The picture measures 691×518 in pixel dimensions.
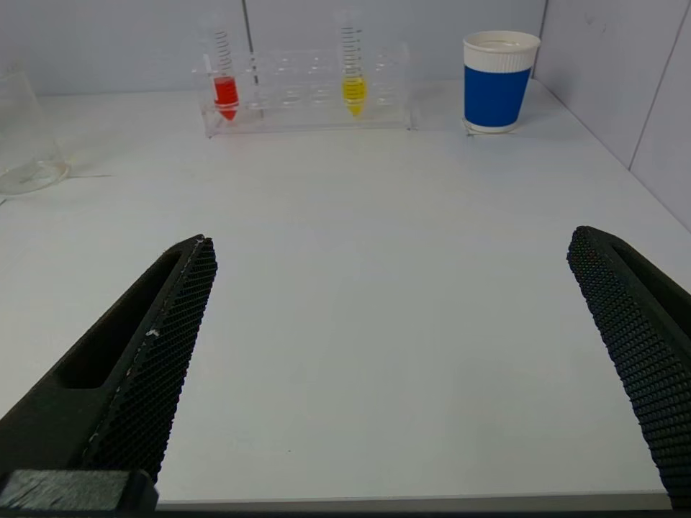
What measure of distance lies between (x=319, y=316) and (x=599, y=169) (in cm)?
31.8

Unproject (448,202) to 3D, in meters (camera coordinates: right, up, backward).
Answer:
(0.090, 0.049, -0.407)

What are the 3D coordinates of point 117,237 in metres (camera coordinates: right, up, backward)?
(-0.188, 0.018, -0.391)

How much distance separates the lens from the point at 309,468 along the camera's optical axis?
22.3 cm

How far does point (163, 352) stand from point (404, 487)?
16.1 cm

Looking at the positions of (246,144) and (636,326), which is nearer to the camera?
(636,326)

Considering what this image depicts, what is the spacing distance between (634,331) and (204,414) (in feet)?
0.715

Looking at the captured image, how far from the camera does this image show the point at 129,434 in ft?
0.256

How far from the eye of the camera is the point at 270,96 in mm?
623

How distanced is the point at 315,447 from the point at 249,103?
46.0 centimetres

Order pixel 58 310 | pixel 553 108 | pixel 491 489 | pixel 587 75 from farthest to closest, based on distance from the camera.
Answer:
pixel 553 108 → pixel 587 75 → pixel 58 310 → pixel 491 489

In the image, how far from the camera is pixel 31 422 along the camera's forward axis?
71 millimetres

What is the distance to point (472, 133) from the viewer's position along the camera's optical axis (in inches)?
20.42

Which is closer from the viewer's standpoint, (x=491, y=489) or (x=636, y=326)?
(x=636, y=326)

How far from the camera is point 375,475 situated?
8.58 inches

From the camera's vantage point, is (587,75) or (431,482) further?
(587,75)

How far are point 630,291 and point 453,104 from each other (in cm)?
54.2

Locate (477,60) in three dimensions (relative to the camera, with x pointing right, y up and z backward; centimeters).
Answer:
(13.3, 20.0, -47.0)

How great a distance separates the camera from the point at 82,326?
0.310 meters

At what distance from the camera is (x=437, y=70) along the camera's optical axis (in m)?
0.667

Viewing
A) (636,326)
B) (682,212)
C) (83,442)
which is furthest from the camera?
(682,212)

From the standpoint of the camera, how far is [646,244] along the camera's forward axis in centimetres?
34.8

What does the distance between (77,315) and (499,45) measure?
0.484 meters
